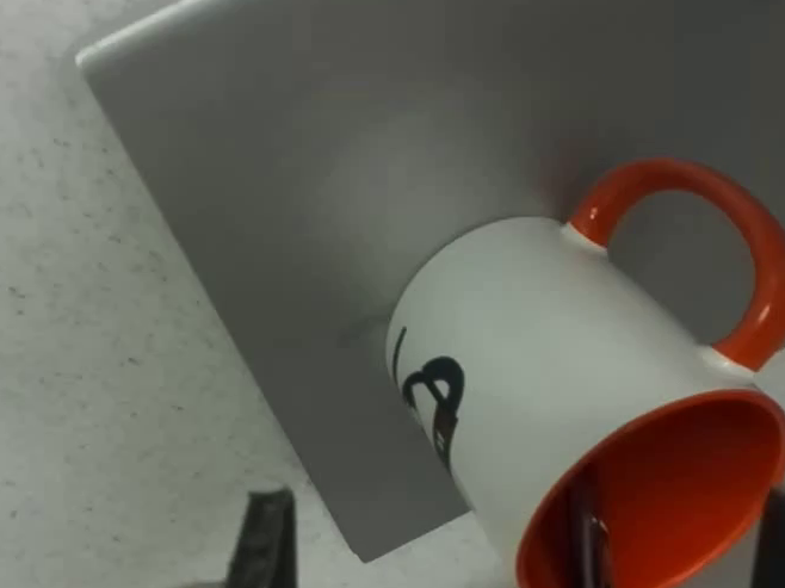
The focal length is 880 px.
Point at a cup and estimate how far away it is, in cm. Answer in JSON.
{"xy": [558, 381], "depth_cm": 22.5}
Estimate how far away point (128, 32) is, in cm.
22.0
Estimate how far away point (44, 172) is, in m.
0.242
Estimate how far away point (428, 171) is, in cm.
26.7
